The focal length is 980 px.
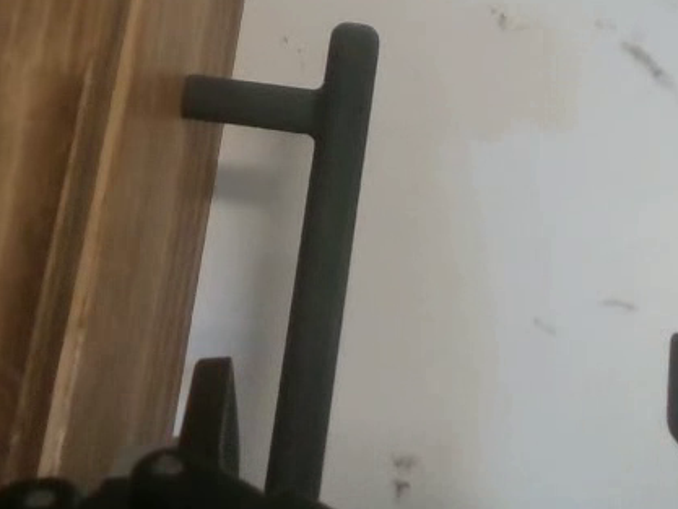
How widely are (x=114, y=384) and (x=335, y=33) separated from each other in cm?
11.8

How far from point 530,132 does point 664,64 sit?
51 millimetres

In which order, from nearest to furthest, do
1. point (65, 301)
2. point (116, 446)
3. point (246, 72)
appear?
point (65, 301) → point (116, 446) → point (246, 72)

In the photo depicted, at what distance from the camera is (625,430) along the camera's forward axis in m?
0.328

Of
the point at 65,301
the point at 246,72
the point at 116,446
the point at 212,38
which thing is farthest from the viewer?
the point at 246,72

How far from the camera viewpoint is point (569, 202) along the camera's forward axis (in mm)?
342

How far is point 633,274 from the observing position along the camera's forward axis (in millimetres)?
337

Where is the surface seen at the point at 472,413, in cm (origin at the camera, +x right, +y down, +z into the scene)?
(4.4, 5.2, 33.2)

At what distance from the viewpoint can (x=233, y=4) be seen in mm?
342

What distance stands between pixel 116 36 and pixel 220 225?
5.07 inches

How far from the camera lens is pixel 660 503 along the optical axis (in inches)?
12.73

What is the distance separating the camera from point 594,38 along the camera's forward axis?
352 millimetres

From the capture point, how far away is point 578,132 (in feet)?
1.136

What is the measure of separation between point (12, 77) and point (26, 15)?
1.5 cm

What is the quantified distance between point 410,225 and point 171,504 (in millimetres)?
235

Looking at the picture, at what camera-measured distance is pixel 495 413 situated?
331 millimetres

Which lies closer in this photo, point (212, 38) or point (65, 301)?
point (65, 301)

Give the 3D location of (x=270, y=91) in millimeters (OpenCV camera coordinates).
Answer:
(-20, -48, 285)

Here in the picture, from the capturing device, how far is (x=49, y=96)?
0.705ft

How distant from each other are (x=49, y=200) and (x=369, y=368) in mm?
153

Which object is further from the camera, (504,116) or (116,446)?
(504,116)

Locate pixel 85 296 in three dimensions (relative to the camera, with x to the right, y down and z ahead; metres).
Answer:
(-0.057, 0.010, 0.221)

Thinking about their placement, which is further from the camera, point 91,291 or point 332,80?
point 332,80
